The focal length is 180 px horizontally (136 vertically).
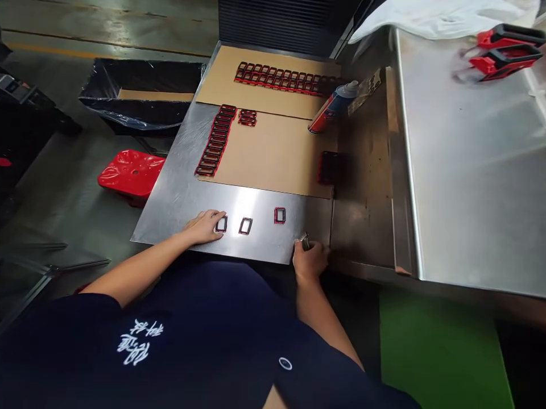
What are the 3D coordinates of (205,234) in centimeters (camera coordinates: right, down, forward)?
(-16.8, 10.1, 42.8)

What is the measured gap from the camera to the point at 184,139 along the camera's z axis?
571 millimetres

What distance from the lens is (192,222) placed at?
17.52 inches

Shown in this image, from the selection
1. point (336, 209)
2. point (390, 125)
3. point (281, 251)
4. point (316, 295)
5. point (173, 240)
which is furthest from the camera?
point (336, 209)

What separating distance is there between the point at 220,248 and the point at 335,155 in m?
0.560

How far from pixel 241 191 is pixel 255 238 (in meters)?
0.194

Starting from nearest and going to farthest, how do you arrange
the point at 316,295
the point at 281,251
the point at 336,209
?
1. the point at 316,295
2. the point at 281,251
3. the point at 336,209

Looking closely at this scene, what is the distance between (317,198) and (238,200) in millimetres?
259

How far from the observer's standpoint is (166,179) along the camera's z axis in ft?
1.703

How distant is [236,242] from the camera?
0.510 metres

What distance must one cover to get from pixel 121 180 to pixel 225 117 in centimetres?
67.2

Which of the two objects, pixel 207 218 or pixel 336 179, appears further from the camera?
pixel 336 179

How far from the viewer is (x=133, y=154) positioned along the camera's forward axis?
0.808 meters

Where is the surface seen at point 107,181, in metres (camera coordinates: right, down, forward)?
(-0.837, -0.152, 0.757)

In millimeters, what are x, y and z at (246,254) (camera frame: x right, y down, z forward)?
(-75, 188, 507)

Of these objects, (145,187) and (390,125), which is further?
(145,187)

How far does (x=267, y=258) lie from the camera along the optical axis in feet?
1.724

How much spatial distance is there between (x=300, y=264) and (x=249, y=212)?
0.226 m

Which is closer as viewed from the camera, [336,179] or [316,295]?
[316,295]

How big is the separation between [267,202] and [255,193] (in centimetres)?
5.3

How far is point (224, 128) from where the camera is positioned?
1.940ft

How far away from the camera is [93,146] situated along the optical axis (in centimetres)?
121.2

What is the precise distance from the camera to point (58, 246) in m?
1.035
